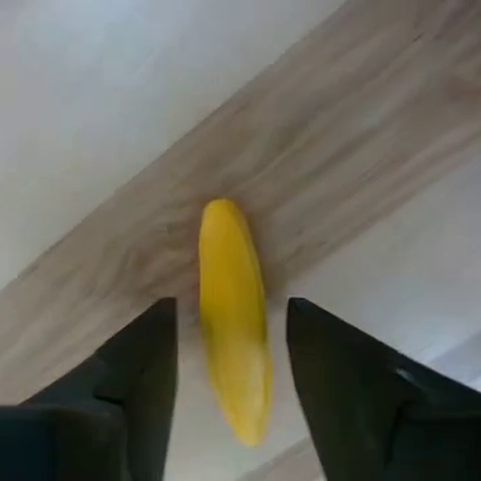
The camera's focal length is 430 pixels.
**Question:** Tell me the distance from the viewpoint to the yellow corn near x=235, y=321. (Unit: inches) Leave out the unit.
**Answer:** 4.0

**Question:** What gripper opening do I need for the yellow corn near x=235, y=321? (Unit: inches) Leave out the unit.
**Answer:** 0.6

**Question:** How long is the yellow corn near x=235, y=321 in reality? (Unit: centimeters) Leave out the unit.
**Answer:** 6.3

